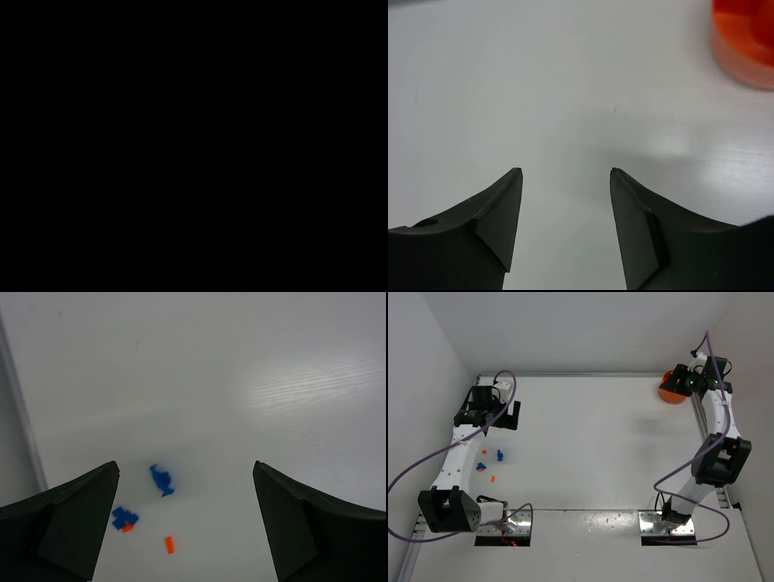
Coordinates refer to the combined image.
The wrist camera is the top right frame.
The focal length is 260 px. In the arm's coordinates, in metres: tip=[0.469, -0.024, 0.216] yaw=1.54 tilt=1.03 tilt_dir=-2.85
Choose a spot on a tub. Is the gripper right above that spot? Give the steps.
Tub: pixel (746, 36)
Going straight down, the gripper lands at: (643, 166)
Error right in the picture ≈ 0.126 m
Error up in the picture ≈ 0.147 m
Picture right, in the arm's axes = (cos(yaw), sin(yaw)) = (cos(1.54), sin(1.54)) = (0.031, 1.000)
Picture up, in the arm's axes = (-sin(yaw), cos(yaw)) = (-1.000, 0.031)
Move = error right * picture right + error up * picture up = 0.126 * (0.031, 1.000) + 0.147 * (-1.000, 0.031) = (-0.143, 0.131) m
Target = tip + move = (0.469, -0.024) + (-0.143, 0.131) = (0.326, 0.107) m
Distance to move = sqrt((-0.143)^2 + 0.131^2) = 0.194 m
Lined up (within 0.02 m)? 0.194 >= 0.02, so no
